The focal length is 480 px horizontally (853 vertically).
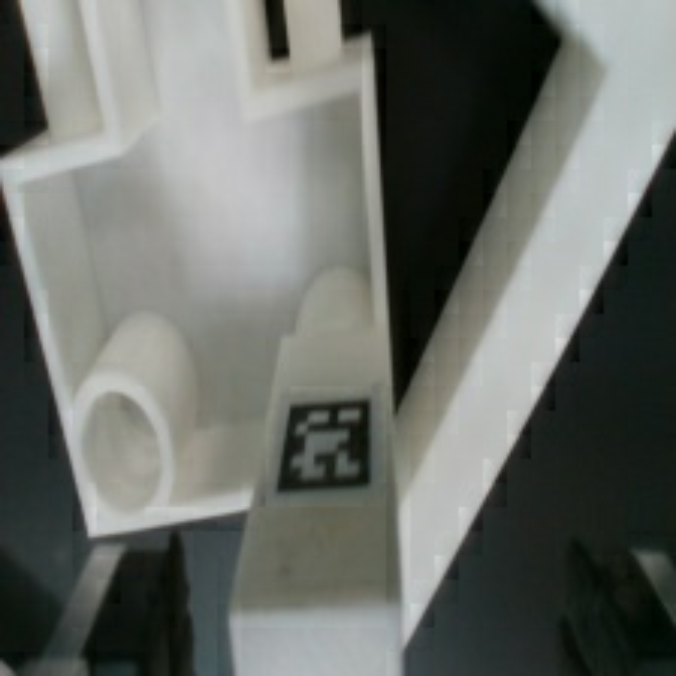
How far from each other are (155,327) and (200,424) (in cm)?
2.5

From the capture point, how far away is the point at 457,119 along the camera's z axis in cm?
14.7

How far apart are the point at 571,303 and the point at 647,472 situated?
0.080m

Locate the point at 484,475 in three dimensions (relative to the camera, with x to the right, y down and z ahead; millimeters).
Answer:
(42, 24, 143)

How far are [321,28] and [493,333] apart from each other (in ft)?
0.216

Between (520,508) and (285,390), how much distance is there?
0.364ft

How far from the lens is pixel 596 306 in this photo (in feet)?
0.534

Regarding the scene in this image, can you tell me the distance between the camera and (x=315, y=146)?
148 millimetres

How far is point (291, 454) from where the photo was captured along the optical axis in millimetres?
102

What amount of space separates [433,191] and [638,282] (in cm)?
7.2

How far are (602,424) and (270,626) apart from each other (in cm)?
14.0

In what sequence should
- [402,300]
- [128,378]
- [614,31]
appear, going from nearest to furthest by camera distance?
[614,31]
[128,378]
[402,300]

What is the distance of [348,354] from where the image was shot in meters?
0.120

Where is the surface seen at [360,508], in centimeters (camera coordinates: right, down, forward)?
(0.3, 1.9, 9.2)

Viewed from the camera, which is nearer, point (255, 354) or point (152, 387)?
point (152, 387)

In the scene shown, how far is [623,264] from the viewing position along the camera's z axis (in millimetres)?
159

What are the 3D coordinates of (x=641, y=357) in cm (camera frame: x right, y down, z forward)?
(10.4, 0.5, 16.6)

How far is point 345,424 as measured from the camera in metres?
0.105

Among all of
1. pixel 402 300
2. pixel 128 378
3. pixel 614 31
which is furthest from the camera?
pixel 402 300

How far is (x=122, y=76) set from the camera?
12.9 centimetres

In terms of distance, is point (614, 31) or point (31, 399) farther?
point (31, 399)

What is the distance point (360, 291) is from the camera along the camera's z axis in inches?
5.90
